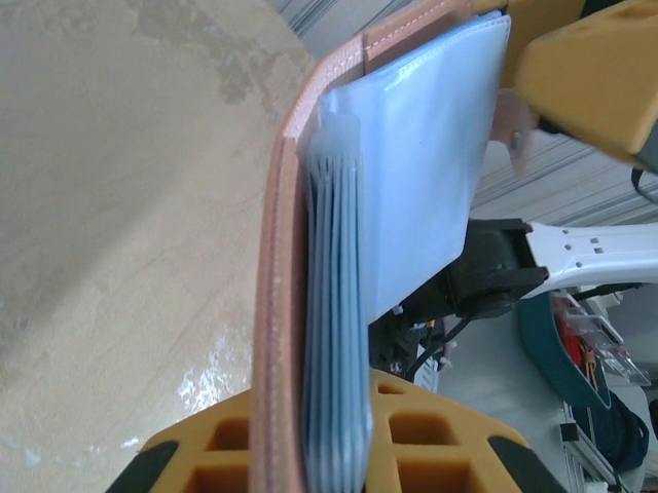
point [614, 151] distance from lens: 11.9 cm
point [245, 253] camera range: 32.5 cm
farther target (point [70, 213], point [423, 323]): point [423, 323]
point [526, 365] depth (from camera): 69.6 cm
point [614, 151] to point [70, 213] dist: 26.7 cm
